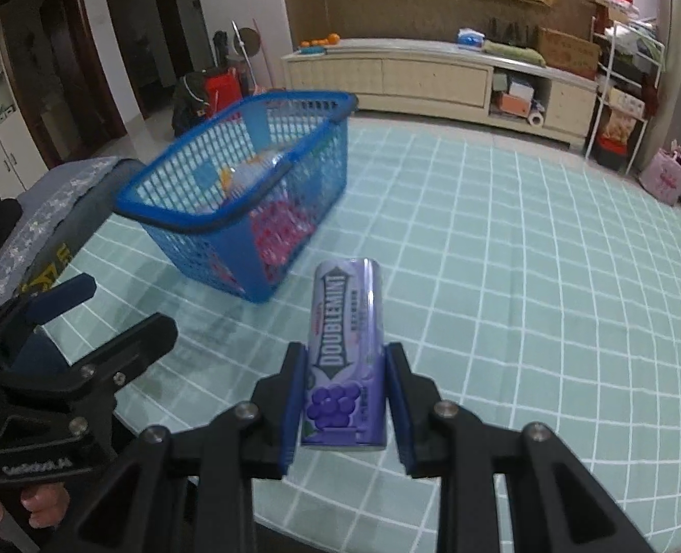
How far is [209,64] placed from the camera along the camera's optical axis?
255.7 cm

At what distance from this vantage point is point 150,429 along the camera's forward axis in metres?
0.064

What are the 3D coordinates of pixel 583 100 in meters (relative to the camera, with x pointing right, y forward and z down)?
(1.199, 1.010, -0.865)

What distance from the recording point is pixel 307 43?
140.7 cm

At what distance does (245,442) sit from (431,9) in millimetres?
1975

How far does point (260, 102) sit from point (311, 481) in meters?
0.438

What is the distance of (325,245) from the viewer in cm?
34.6

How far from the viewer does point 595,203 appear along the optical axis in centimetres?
35.3

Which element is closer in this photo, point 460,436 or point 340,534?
point 460,436

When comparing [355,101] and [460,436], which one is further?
[355,101]

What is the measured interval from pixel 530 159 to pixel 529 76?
48.40 inches

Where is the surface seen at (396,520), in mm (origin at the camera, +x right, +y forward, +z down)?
(39, 170, 173)

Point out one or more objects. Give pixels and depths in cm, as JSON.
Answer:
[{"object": "purple gum box", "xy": [344, 353], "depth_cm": 10.7}]

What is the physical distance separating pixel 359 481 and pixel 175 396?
17.9 cm

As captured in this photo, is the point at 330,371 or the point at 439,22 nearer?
the point at 330,371

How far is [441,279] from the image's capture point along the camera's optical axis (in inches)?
11.85

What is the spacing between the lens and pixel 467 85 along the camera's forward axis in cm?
123.8

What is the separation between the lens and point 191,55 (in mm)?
2489
